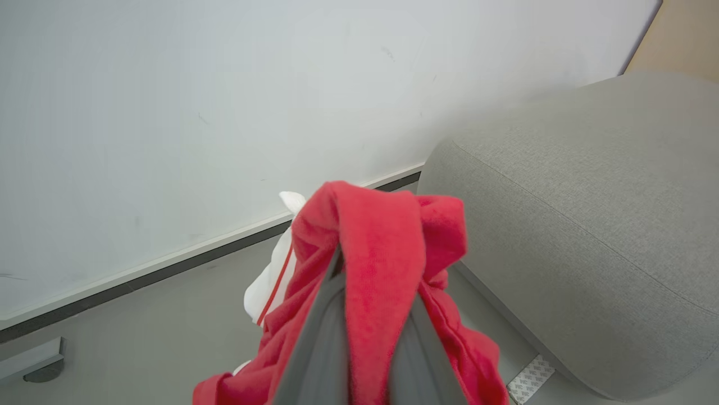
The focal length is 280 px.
Length of the straight line joining point 618,35 and point 187,124? I need it in inches. Round it. 63
Length of the straight line joining point 288,57 and point 213,332? I need it in inches. Round it. 24
Length of the straight line joining point 310,48 and point 608,300? I need it in inches. Round it. 26
What's the camera depth reading for point 288,57? I need it in inches. Round it. 21
Depth check: which is nearer the camera, point 350,81 or point 187,124? point 187,124
At what distance from the camera does point 608,300 appear? I need it in inches. Round it. 15
